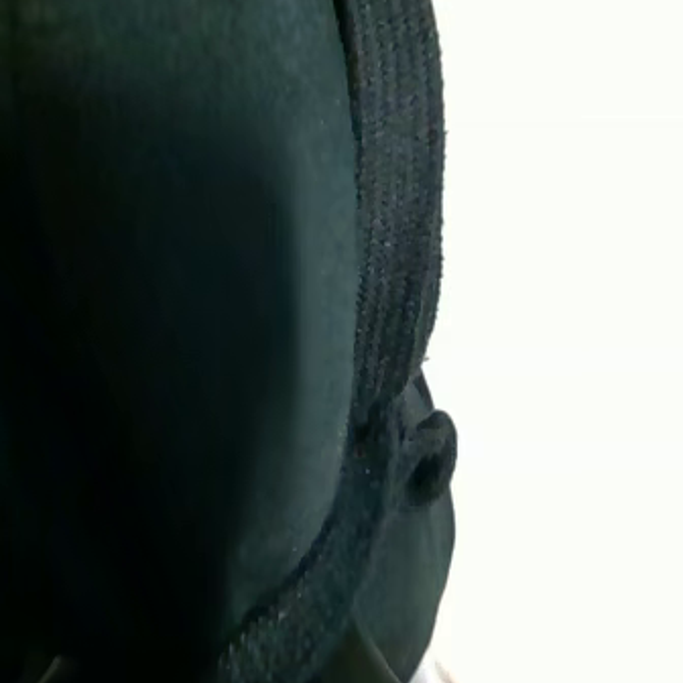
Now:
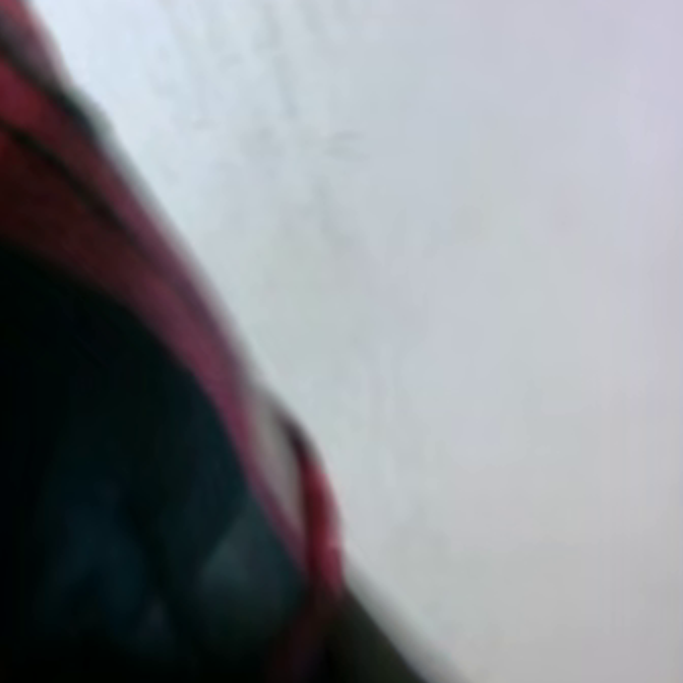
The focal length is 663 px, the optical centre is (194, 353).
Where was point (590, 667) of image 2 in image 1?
out of view
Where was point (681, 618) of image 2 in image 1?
out of view
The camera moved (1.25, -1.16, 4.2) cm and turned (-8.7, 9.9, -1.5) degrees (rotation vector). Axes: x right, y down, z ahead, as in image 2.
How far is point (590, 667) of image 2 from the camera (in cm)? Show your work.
Match in image 1: out of view, so can't triangulate
Estimated depth ≈ 64.9 cm
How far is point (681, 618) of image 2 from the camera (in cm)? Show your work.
Match in image 1: out of view, so can't triangulate
Estimated depth ≈ 56.4 cm
